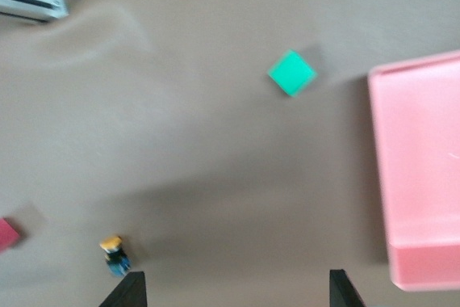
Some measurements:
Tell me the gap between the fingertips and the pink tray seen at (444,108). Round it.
It's 18 in.
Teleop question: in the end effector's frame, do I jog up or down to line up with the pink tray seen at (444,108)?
You'd move up.
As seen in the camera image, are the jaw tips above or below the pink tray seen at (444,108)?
In the camera image, the jaw tips are below the pink tray seen at (444,108).
